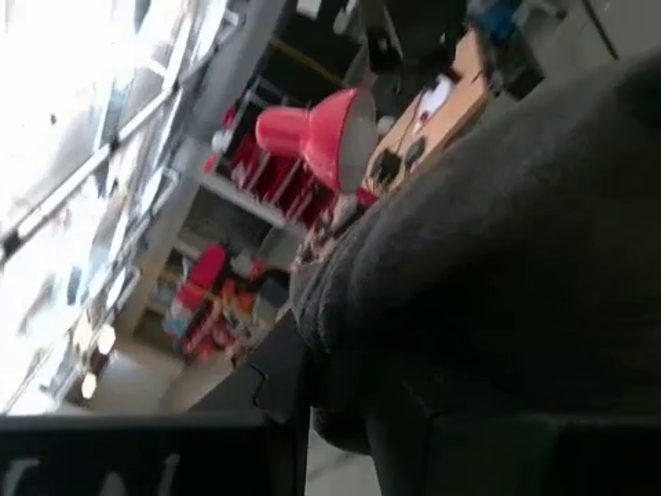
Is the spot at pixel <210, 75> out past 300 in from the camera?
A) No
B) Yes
A

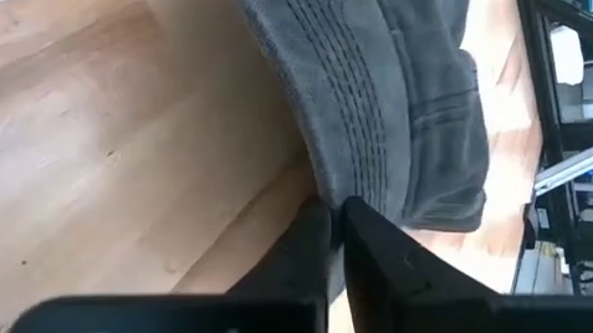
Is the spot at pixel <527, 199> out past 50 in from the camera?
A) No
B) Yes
A

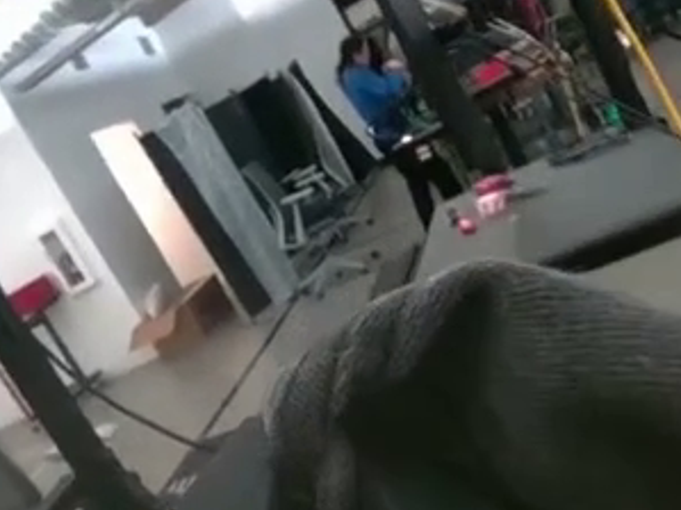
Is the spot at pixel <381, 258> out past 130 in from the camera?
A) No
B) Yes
B

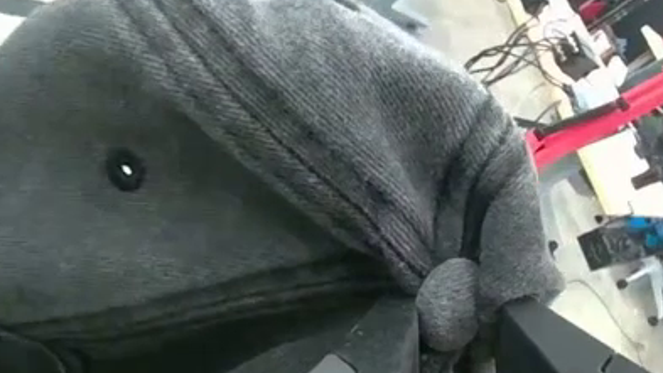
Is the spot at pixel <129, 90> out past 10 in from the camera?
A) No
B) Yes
A

